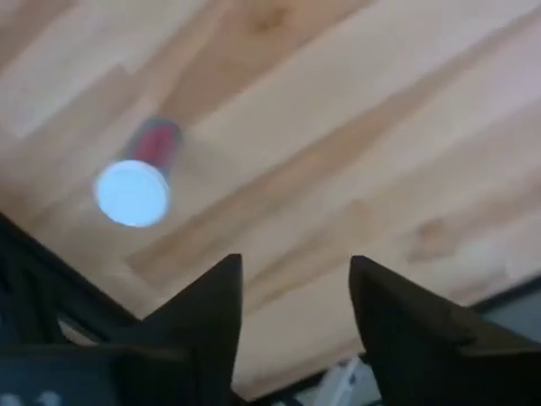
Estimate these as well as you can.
For the spot at pixel x=72, y=377 versus the medicine bottle at x=135, y=190, the deeper object is the medicine bottle at x=135, y=190.
Comparing the spot at pixel x=143, y=255 with the spot at pixel x=405, y=355, the object at greater depth is the spot at pixel x=143, y=255.
The depth at the spot at pixel x=64, y=132 is nineteen centimetres.
The z-distance from the camera to the spot at pixel x=386, y=95 is twenty centimetres.
The camera is separated from the spot at pixel x=19, y=206 by twenty-two centimetres.
The distance between the lens and the spot at pixel x=391, y=227 is twenty-five centimetres.
